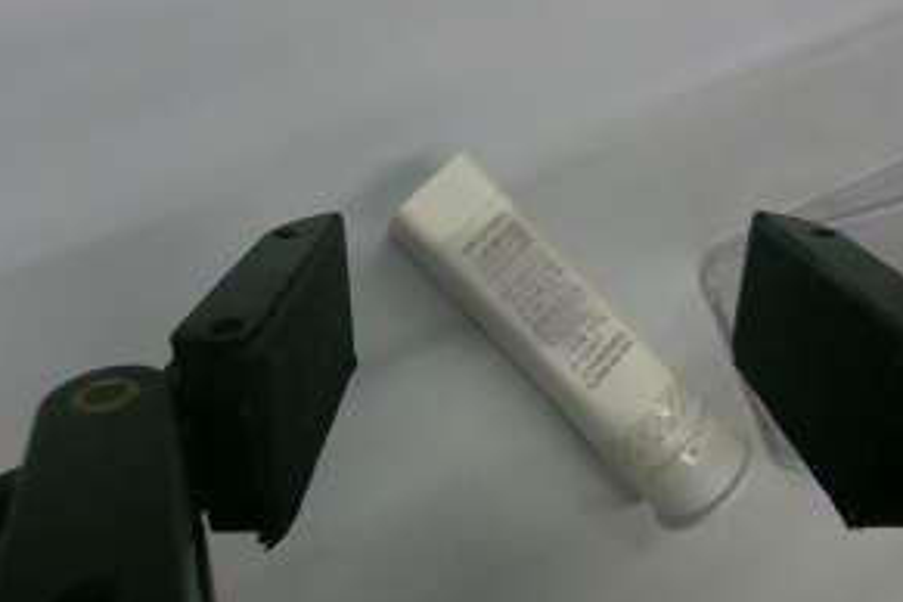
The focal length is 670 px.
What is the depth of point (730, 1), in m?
0.175
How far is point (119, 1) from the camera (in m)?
0.136
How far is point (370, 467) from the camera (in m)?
0.141
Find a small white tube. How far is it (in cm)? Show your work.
Pixel: (566, 336)
Endpoints: (420, 191), (721, 500)
Size in the image = √((721 - 420)² + (500 - 191)²) = 431 px
True size ≈ 8.6 cm
Distance from the camera = focal length · true size / size in the image = 670 · 8.6 / 431 = 13.4 cm
